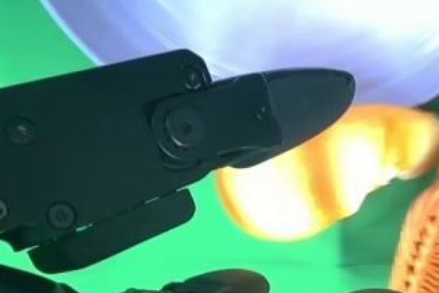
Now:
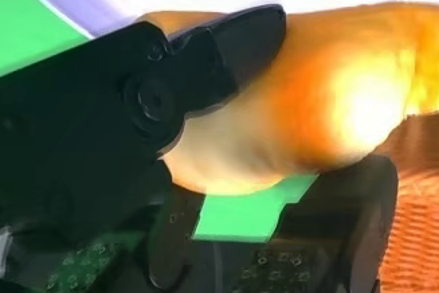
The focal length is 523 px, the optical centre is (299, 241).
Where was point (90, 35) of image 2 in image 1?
hidden
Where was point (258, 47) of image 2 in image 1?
on the gripper
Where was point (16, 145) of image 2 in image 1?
on the gripper
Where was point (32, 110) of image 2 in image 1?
on the gripper
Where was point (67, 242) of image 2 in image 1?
on the gripper
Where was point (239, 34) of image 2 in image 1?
on the gripper
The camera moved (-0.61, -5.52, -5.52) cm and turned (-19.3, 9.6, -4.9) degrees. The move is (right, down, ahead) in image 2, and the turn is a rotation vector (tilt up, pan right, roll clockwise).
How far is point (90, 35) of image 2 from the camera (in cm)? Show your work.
In image 1: hidden, so can't triangulate
Estimated depth ≈ 24.6 cm
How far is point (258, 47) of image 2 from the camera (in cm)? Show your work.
In image 1: it moves with the camera, so can't triangulate
Estimated depth ≈ 9.6 cm
